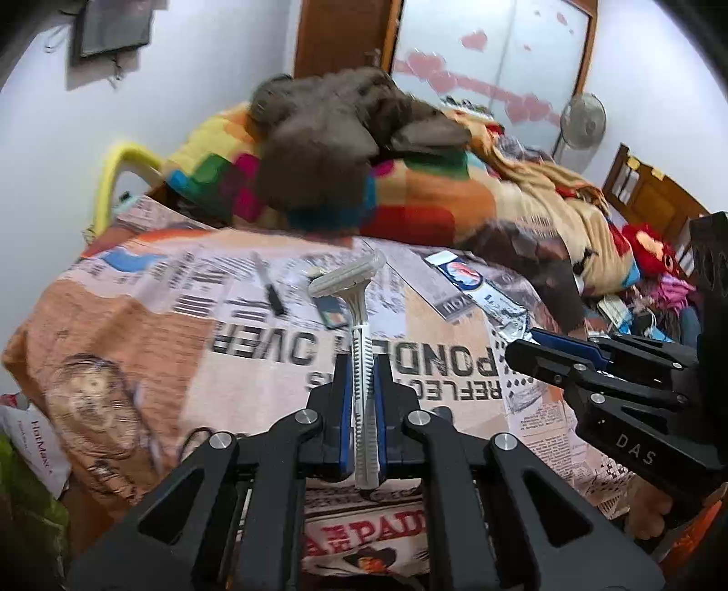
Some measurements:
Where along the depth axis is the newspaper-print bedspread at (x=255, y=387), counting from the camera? 24.6 centimeters
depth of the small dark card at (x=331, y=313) 31.9 centimeters
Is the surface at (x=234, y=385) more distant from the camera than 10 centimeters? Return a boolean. true
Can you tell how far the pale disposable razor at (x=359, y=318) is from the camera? 13.3 centimeters
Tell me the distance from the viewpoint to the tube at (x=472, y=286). 38.7 centimeters
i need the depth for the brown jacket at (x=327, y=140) 35.2 centimeters
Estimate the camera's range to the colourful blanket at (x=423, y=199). 48.5 centimeters
